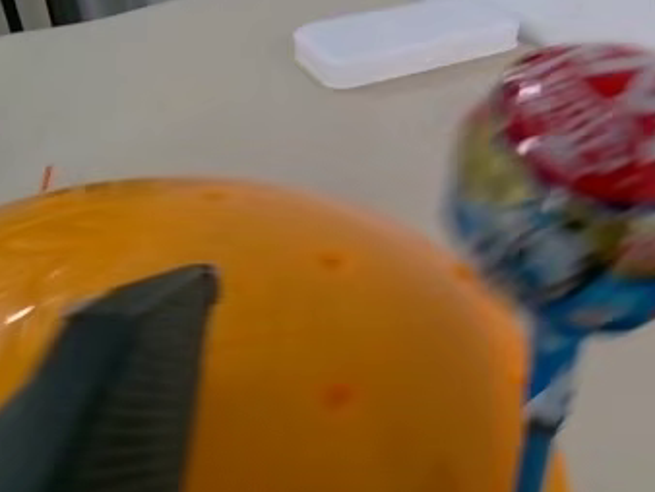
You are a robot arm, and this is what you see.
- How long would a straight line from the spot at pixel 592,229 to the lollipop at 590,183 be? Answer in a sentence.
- The real-world distance between the spot at pixel 592,229 and the lollipop at 590,183 is approximately 0.5 cm.
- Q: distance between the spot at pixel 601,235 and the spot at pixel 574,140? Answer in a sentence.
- The estimated distance from the spot at pixel 574,140 to the spot at pixel 601,235 is 1.0 cm.
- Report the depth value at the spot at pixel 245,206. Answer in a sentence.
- The spot at pixel 245,206 has a depth from the camera of 14.4 cm.
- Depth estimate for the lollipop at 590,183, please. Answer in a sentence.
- Judging by eye, the lollipop at 590,183 is 7.2 cm from the camera.
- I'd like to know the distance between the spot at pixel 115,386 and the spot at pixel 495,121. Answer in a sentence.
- A string stretched from the spot at pixel 115,386 to the spot at pixel 495,121 would measure 4.5 cm.
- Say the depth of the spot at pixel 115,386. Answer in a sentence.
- The spot at pixel 115,386 is at a depth of 7.2 cm.
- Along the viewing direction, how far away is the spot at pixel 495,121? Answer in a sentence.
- The picture puts the spot at pixel 495,121 at a depth of 7.7 cm.
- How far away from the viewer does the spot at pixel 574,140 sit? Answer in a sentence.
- The spot at pixel 574,140 lies at roughly 7.3 cm from the camera.
